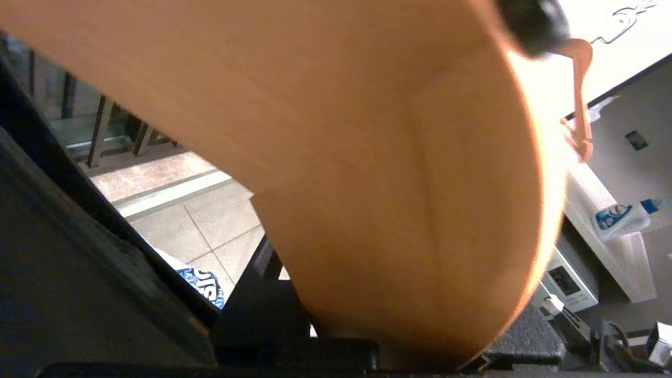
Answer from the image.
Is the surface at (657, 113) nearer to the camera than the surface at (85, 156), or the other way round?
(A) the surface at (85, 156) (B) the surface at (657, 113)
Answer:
A
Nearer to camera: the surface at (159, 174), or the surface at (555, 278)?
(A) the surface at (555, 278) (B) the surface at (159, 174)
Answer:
B
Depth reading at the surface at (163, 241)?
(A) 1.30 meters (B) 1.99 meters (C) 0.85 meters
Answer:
A
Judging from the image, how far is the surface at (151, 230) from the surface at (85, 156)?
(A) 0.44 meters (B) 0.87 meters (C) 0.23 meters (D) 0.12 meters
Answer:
A
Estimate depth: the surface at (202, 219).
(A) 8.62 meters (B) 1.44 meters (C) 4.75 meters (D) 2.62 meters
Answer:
B
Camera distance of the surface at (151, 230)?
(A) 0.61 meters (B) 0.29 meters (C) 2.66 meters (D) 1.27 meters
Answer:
D
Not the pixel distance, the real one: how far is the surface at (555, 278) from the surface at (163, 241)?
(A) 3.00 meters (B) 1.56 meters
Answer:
B
